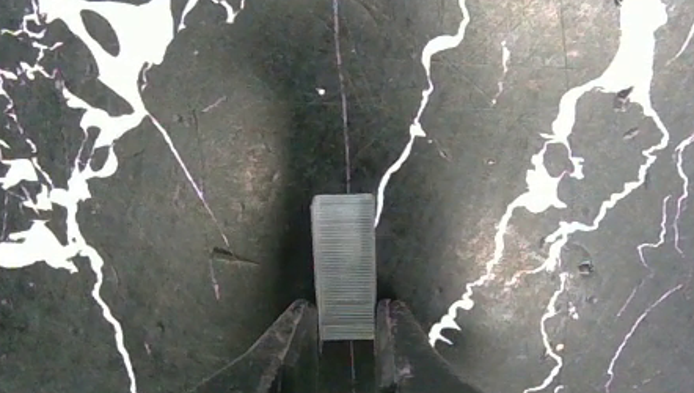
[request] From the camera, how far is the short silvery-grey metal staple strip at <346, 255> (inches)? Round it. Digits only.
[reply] 6
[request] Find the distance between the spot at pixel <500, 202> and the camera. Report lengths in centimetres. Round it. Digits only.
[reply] 14
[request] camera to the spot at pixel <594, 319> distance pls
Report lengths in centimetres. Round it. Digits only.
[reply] 15
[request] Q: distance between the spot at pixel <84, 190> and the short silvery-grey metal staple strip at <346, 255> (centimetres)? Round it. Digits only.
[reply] 6
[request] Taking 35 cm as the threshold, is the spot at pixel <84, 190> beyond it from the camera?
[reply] Nope
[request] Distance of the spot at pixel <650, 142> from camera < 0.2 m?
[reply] Yep
